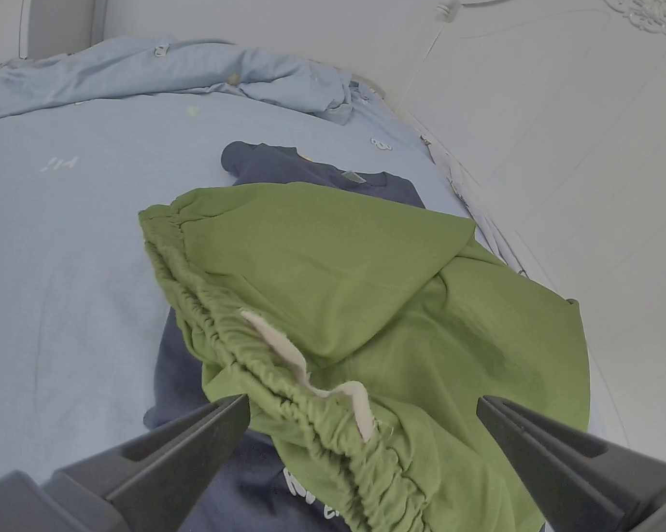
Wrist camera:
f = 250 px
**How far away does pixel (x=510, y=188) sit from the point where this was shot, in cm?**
40.4 centimeters

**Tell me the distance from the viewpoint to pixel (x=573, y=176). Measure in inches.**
11.2 inches

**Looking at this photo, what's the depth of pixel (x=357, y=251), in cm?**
15.3 centimeters

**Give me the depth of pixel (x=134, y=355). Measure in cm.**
13.4 centimeters

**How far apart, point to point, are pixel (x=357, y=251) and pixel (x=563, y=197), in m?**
0.403 meters

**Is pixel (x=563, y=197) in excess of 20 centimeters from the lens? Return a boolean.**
True

